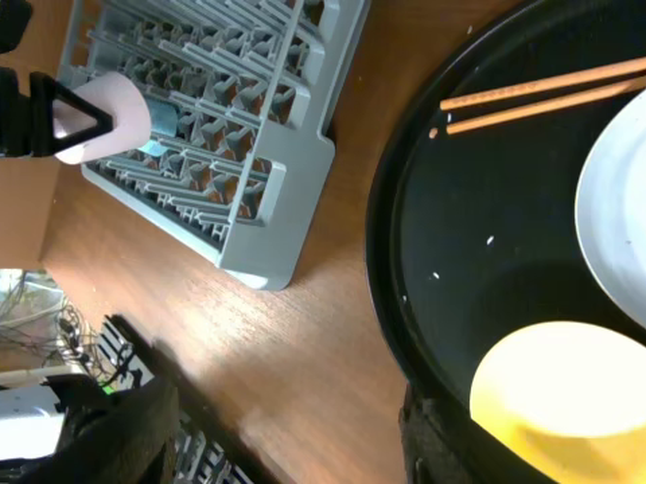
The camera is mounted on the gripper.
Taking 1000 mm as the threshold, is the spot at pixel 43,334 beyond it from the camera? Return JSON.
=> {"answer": true}
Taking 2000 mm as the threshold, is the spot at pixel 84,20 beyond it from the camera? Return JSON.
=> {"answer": false}
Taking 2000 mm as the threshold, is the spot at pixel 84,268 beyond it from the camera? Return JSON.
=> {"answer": false}
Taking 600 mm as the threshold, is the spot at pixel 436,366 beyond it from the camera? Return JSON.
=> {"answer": false}
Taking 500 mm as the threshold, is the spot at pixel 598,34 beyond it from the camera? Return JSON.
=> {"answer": false}
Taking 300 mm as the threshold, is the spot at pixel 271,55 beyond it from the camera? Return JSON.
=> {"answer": true}
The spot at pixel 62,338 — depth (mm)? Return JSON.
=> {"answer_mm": 2406}
